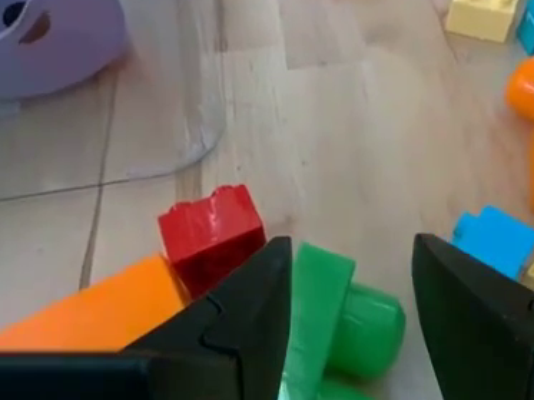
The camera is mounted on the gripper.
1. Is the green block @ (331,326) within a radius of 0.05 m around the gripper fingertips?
yes
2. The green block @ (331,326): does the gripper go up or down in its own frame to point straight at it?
down
